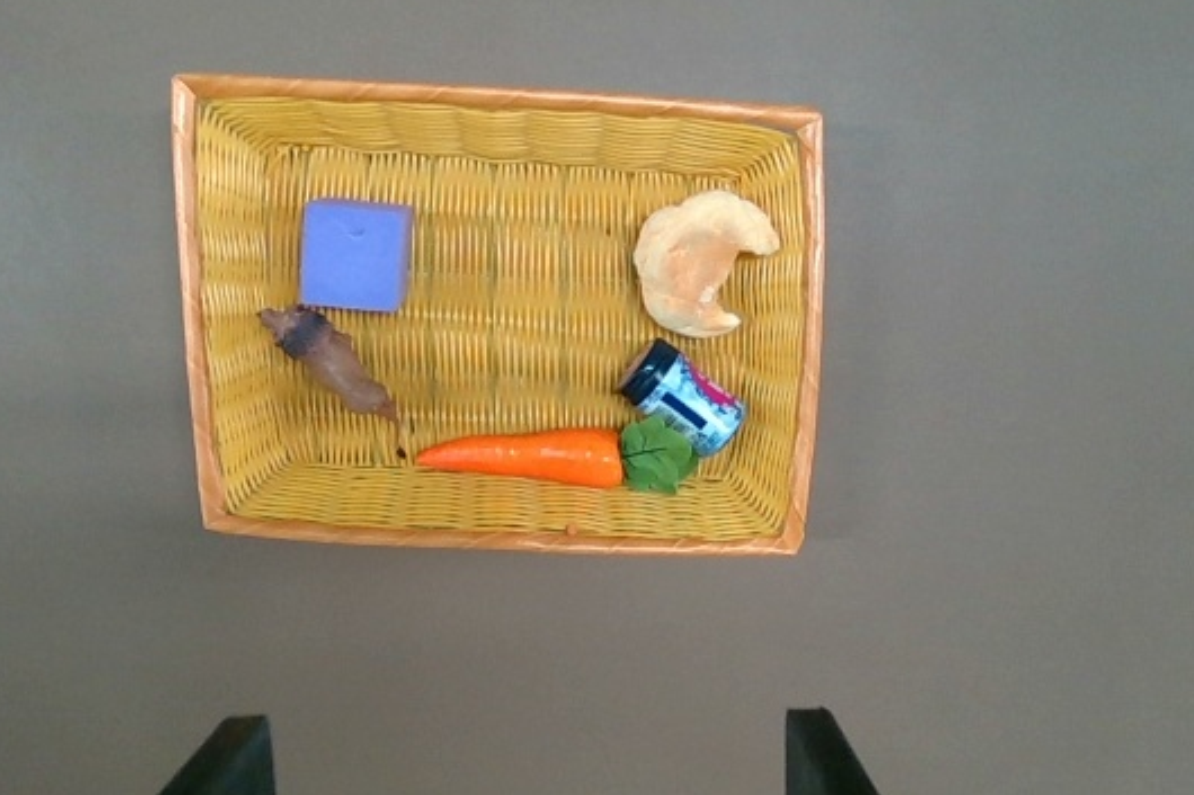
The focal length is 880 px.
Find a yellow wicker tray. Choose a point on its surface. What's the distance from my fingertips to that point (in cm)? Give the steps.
Where the fingertips would meet: pixel (533, 724), depth ≈ 16.4 cm
Yellow wicker tray: pixel (496, 532), depth ≈ 57.1 cm
Ahead = object depth - fingertip depth = 57.1 - 16.4 = 40.7 cm
Right of the fingertips ≈ -5.1 cm
Down from the fingertips ≈ 2.3 cm
Straight-line distance = sqrt(ahead^2 + right^2 + down^2) = sqrt(40.7^2 + (-5.1)^2 + 2.3^2) = 41.1 cm
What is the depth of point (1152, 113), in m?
0.600
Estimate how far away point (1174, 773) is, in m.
0.683
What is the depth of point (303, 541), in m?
0.625
